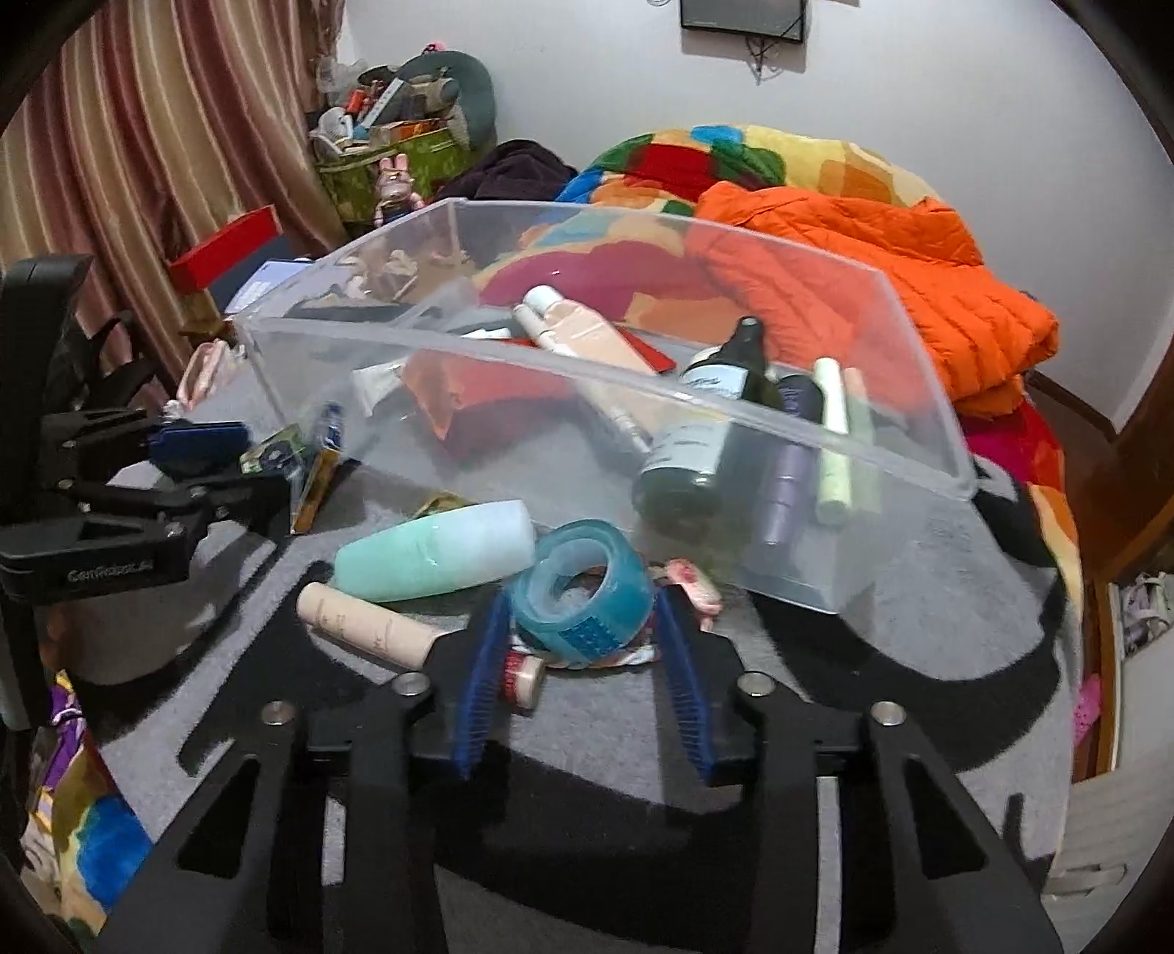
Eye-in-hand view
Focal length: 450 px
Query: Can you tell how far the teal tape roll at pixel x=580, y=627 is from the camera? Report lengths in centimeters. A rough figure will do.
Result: About 11 centimeters
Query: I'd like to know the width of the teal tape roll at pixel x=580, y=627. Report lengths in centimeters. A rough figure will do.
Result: About 4 centimeters
